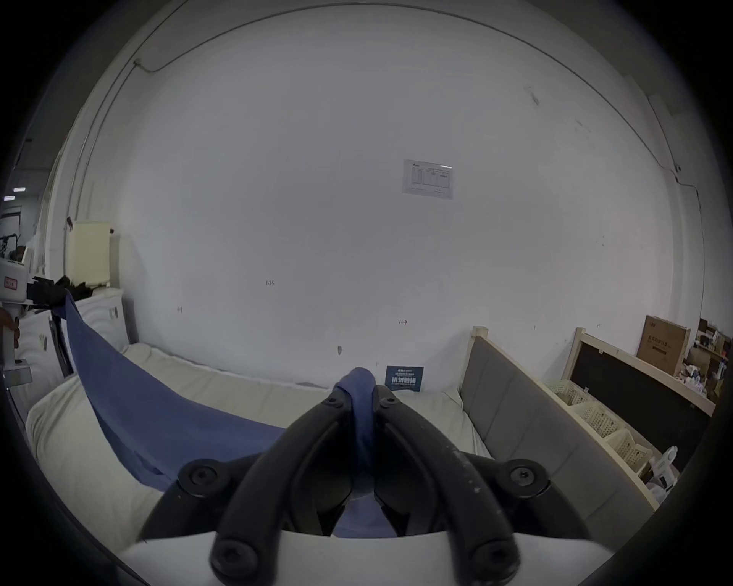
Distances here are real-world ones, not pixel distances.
<question>Distance from pixel (525, 392) to pixel (175, 287)?</question>
<answer>1661 millimeters.</answer>
<question>How far would I have to move to get from pixel (223, 262) to pixel (418, 313) in a straight line?</question>
<answer>964 millimeters.</answer>
<question>Compute the depth of pixel (252, 276) in camera coordinates.</question>
<answer>921 millimeters.</answer>
<question>Guess how far pixel (223, 262) is from the lens.</question>
<answer>913 millimeters.</answer>
<question>What's the camera's distance to pixel (354, 290)?</question>
<answer>923 millimeters.</answer>
<question>Where along the depth axis is pixel (525, 392), counting from the camera?</question>
<answer>453 millimeters.</answer>
<question>Estimate depth: pixel (175, 287).</question>
<answer>941 millimeters.</answer>
